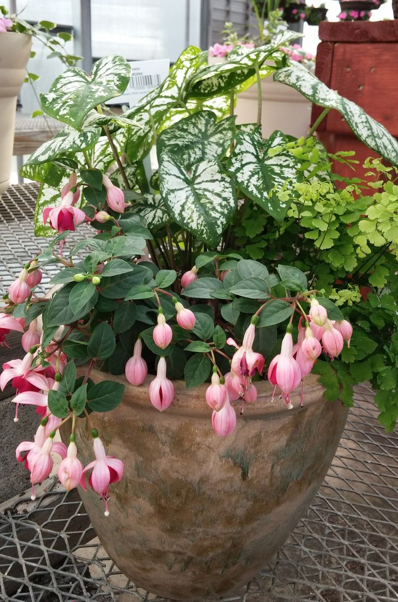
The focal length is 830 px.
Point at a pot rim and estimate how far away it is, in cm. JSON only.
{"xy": [199, 399], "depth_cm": 85.6}
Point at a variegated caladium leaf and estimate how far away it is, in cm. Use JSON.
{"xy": [235, 68], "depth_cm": 101.7}
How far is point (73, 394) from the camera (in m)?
0.81
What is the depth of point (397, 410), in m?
0.93
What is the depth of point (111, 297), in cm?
85.2
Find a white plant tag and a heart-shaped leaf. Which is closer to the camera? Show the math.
White plant tag: at (143, 80), depth ≈ 120.9 cm
Heart-shaped leaf: at (264, 170), depth ≈ 101.1 cm
Comparison: 101.1 < 120.9
Closer: heart-shaped leaf
